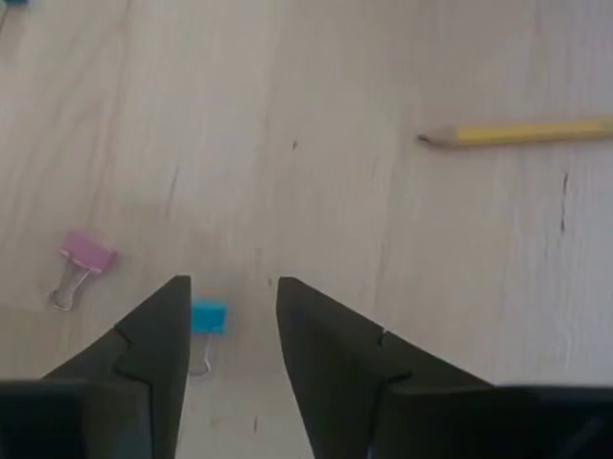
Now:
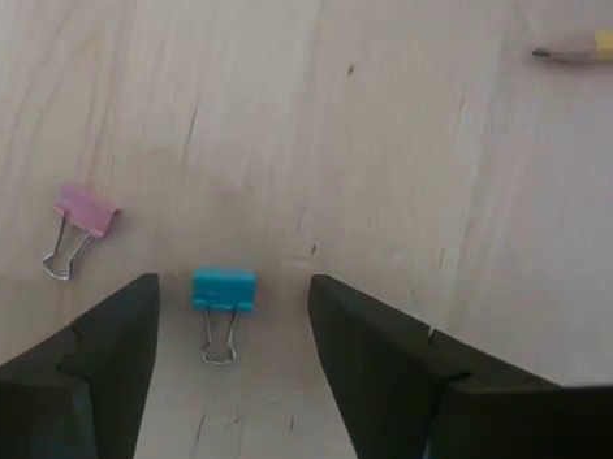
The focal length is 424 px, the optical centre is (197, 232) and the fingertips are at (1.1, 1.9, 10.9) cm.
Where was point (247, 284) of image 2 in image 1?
[218, 311]
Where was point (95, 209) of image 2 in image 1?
[95, 251]
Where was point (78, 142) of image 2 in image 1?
[79, 195]
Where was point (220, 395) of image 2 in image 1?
[199, 403]
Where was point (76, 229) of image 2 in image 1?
[77, 268]
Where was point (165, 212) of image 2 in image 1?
[152, 253]
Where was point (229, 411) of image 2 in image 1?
[206, 416]
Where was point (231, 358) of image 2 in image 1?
[207, 371]
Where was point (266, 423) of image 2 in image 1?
[234, 425]
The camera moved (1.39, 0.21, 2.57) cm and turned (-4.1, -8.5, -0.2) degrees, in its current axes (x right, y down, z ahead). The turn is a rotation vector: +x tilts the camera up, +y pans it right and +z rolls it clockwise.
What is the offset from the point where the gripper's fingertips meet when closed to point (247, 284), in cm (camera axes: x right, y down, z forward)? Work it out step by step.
Same point in image 1: (218, 311)
Lens distortion: small
With the camera's turn undone = (218, 311) rotated by (4.1, 8.5, 0.2) degrees = (281, 281)
Parallax in x = 281 - 247 = 34 px
Pixels from centre = 281 - 197 = 84 px
Depth = (focal length * move right - pixels from centre * move ahead) / parallax = (424 * 1.39 - 84 * 2.57) / 34 = (589.36 - 215.88) / 34 = 373.48 / 34 = 11.0 cm
Right of the camera = (x - centre x) * depth / focal length = (247 - 197) * 11.0 / 424 = 1.3 cm
Down from the camera = (y - centre y) * depth / focal length = (284 - 232) * 11.0 / 424 = 1.3 cm
Offset = (right, down, depth) - fingertips = (1.3, 1.3, 11.0) - (1.1, 1.9, 10.9) = (0.2, -0.6, 0.1) cm
Between the fingers? yes
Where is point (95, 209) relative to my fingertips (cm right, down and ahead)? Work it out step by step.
Same point in image 1: (95, 251)
Lens distortion: small
With the camera's turn undone = (95, 251) rotated by (4.1, 8.5, 0.2) degrees = (160, 220)
Parallax in x = 160 - 95 = 65 px
Pixels from centre = 160 - 197 = -37 px
Depth = (focal length * move right - pixels from centre * move ahead) / parallax = (424 * 1.39 - (-37) * 2.57) / 65 = (589.36 - (-95.09)) / 65 = 684.45 / 65 = 10.5 cm
Right of the camera = (x - centre x) * depth / focal length = (95 - 197) * 10.5 / 424 = -2.5 cm
Down from the camera = (y - centre y) * depth / focal length = (209 - 232) * 10.5 / 424 = -0.6 cm
Offset = (right, down, depth) - fingertips = (-2.5, -0.6, 10.5) - (1.1, 1.9, 10.9) = (-3.6, -2.5, -0.4) cm
Between the fingers? no
